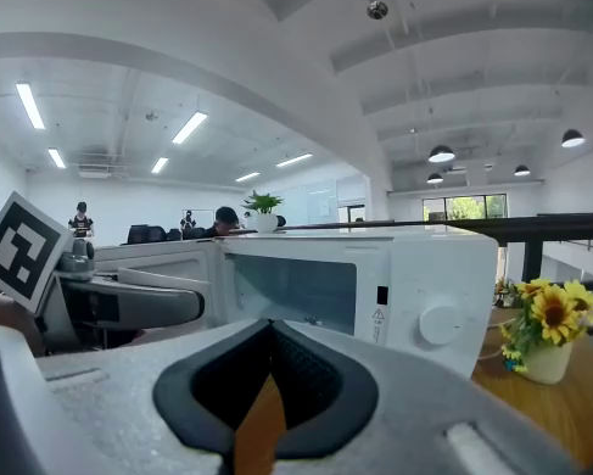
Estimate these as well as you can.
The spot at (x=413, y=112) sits 3.19 meters from the camera.
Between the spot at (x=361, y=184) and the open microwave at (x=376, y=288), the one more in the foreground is the open microwave at (x=376, y=288).
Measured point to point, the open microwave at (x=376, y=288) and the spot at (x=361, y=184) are 4.98 meters apart.
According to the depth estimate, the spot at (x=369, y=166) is 3.65 meters from the camera.
